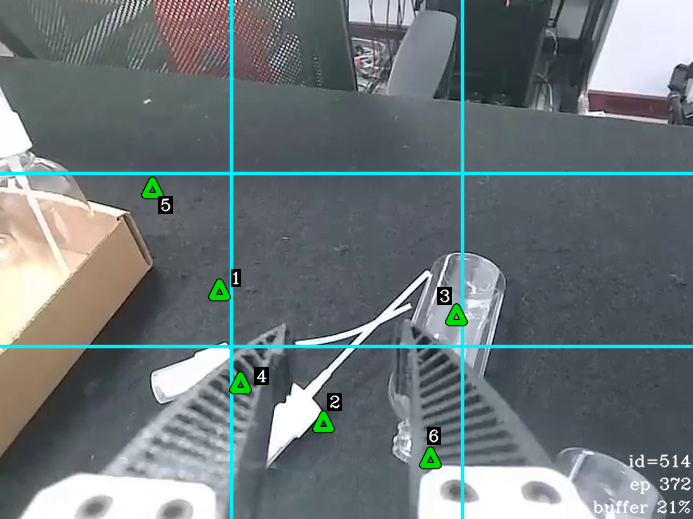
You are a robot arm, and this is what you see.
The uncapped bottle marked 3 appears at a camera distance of 27 cm.
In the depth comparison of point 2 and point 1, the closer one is point 2.
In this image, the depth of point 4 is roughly 11 cm.
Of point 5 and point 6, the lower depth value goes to point 6.
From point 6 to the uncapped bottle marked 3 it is 18 cm.
